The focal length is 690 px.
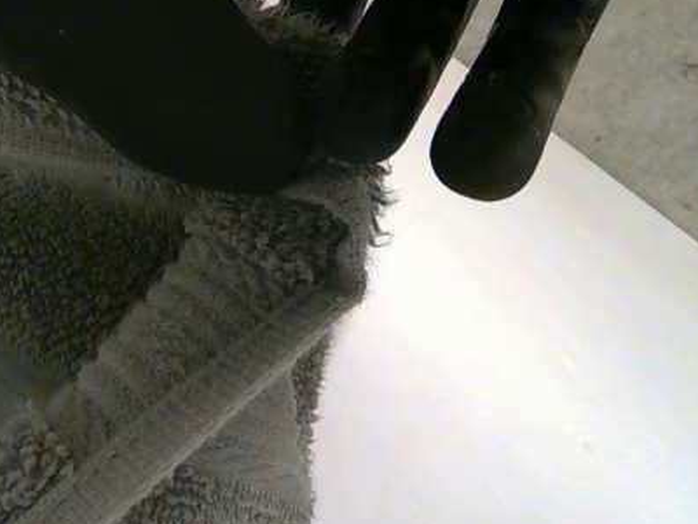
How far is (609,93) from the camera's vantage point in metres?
0.606

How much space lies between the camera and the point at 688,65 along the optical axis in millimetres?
581

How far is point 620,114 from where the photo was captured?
61.1 centimetres

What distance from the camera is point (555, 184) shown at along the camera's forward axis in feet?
1.755

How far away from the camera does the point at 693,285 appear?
548 mm

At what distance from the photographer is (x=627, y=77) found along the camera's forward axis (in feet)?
1.956

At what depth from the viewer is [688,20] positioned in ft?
1.855

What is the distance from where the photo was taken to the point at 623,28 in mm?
580
